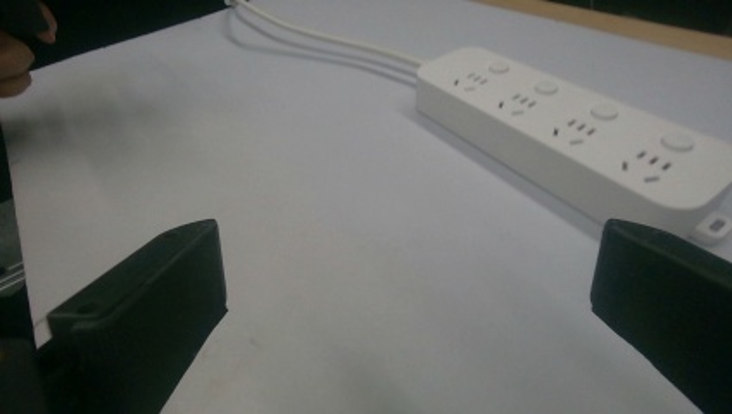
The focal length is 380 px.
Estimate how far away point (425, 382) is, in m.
0.160
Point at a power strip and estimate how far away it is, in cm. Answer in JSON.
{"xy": [631, 168], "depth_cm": 19.2}
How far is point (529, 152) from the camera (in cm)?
22.6
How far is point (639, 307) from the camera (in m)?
0.075
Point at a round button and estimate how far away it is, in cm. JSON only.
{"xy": [677, 142], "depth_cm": 19.9}
